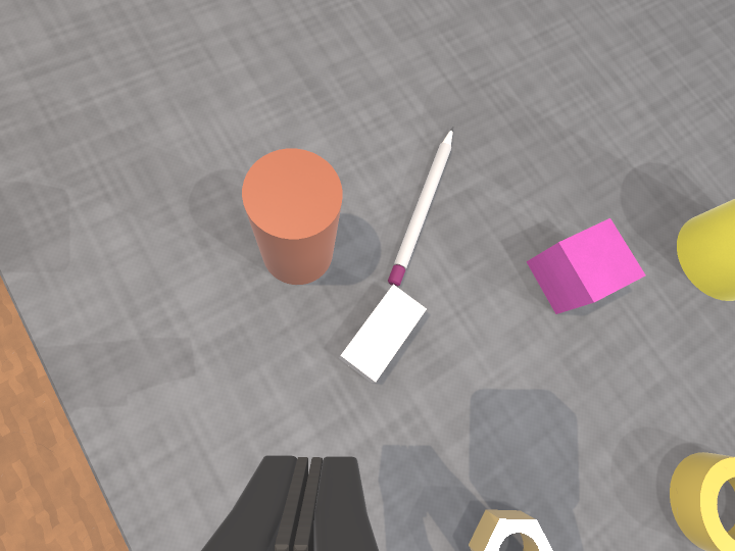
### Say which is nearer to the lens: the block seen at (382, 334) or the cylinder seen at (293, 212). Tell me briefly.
The cylinder, by the look of it.

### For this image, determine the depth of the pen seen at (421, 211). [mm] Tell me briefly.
Close to 249 mm.

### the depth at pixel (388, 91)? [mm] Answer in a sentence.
It's about 276 mm away.

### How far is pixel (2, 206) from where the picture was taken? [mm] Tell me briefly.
About 226 mm from the camera.

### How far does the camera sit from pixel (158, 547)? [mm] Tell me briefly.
Around 196 mm.

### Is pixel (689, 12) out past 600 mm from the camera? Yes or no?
No.

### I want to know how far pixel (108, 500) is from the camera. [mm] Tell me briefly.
About 198 mm from the camera.

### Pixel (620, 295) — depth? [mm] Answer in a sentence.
It's 260 mm away.

